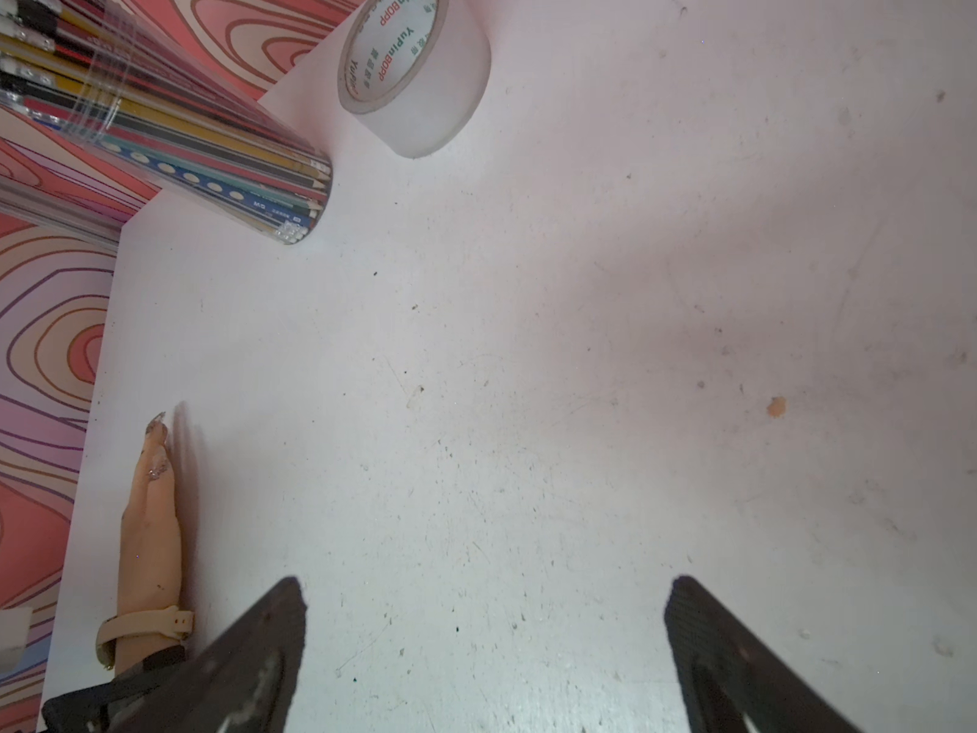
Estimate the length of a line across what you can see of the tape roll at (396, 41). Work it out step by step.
Physical span ≈ 10.2 cm
Edge pixels: (339, 79), (487, 79)
Apparent span = 487 - 339 = 148 px
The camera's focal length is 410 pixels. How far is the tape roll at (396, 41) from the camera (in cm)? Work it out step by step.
Distance from the camera = focal length · physical span / apparent span = 410 · 10.2 / 148 = 28.3 cm
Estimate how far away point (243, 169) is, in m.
0.299
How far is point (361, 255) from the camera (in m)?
0.311
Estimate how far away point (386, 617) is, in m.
0.239
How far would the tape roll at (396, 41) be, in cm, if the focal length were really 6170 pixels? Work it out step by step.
Distance from the camera = focal length · physical span / apparent span = 6170 · 10.2 / 148 = 425.2 cm
